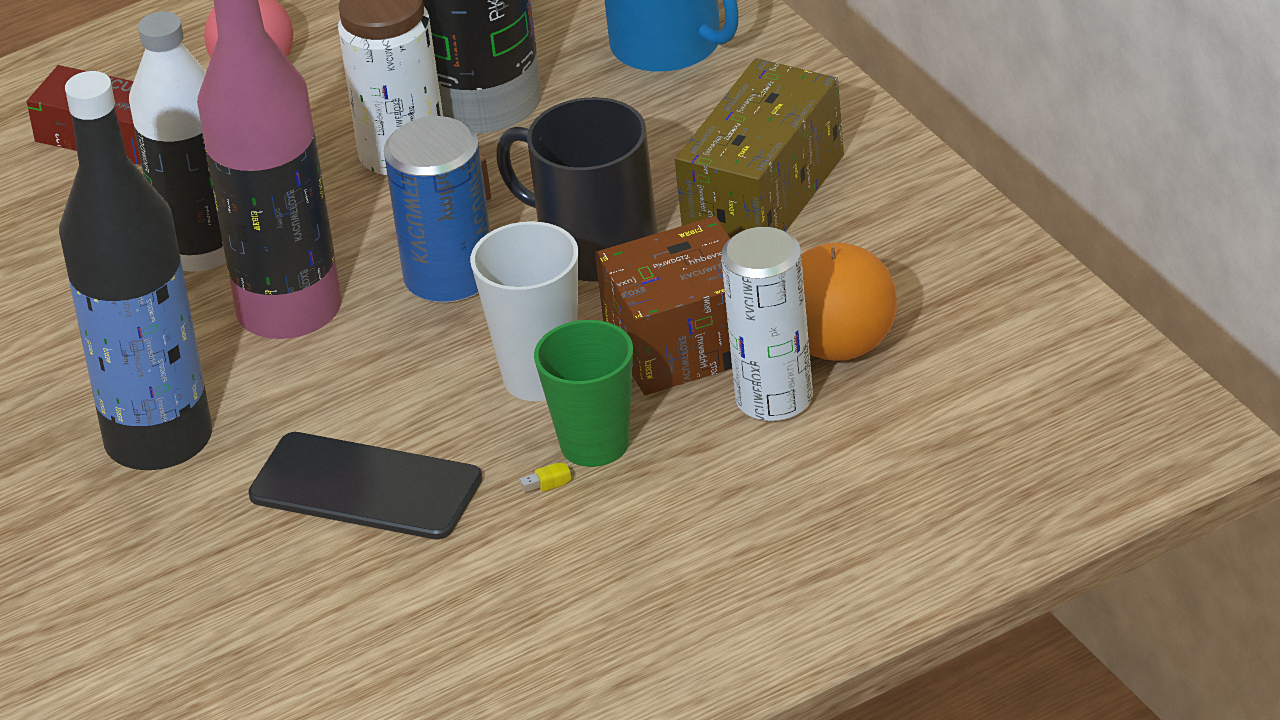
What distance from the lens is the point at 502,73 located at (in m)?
3.571

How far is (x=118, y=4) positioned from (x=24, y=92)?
1.290 meters

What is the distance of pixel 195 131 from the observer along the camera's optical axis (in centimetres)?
342.8

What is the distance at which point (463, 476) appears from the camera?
3294 mm

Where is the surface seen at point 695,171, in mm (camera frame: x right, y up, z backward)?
(39, 133, -3437)

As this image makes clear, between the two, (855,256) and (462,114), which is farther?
(462,114)

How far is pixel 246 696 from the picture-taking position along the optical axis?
3.159 m

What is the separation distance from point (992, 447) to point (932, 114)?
73.5cm

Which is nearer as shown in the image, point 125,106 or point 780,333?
point 780,333

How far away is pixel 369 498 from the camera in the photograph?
328.5 cm

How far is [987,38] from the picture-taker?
3826mm

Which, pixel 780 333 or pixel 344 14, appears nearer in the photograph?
pixel 780 333

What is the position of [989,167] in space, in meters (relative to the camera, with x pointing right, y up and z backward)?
(0.280, 0.154, -3.916)

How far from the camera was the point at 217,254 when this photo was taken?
11.480ft

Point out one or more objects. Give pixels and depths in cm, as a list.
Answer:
- box [762, 149]: 343.7 cm

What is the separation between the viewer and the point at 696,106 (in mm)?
3602

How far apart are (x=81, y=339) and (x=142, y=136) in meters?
0.202

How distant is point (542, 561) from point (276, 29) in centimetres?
59.2
